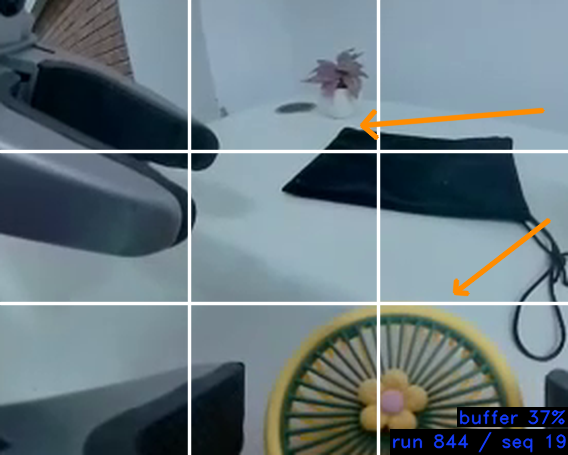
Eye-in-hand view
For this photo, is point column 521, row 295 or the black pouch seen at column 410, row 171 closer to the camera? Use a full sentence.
Of point column 521, row 295 and the black pouch seen at column 410, row 171, nearest the camera position is point column 521, row 295.
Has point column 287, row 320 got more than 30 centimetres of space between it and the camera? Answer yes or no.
no
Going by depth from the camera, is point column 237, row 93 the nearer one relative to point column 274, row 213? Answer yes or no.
no
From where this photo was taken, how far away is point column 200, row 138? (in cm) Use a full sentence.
From the lens, point column 200, row 138 is about 16.3 centimetres away.
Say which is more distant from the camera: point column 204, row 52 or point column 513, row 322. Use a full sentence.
Checking point column 204, row 52 against point column 513, row 322, the farther from the camera turns out to be point column 204, row 52.
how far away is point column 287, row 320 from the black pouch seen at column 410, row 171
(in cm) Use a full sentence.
A string stretched from the black pouch seen at column 410, row 171 to point column 287, row 320 would measure 16.7 centimetres.
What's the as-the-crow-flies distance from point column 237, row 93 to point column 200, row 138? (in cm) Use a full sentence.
Point column 237, row 93 and point column 200, row 138 are 48.3 centimetres apart.
